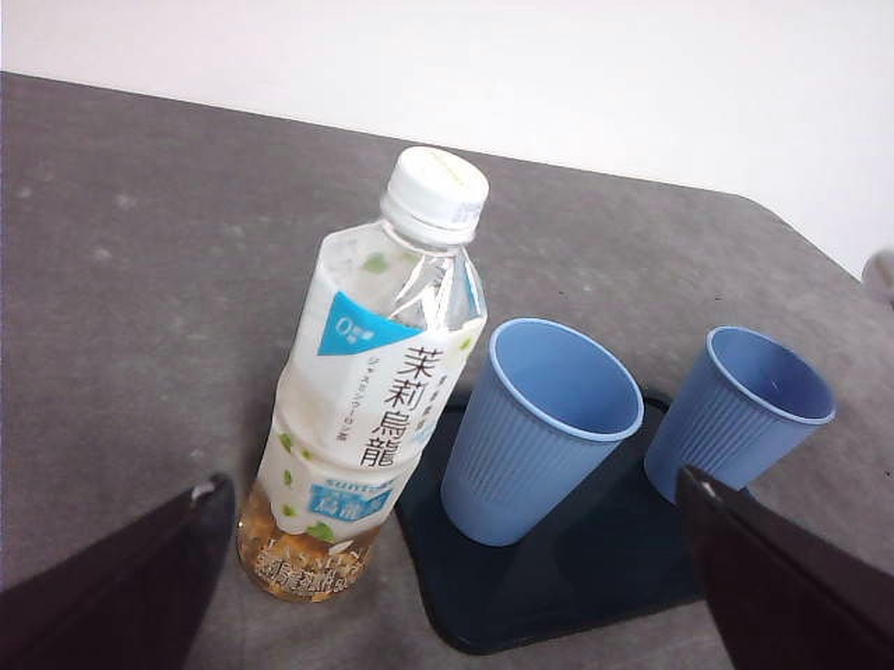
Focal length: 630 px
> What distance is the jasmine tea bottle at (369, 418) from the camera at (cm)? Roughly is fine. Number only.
22
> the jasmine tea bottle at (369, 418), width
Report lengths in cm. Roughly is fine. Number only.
6
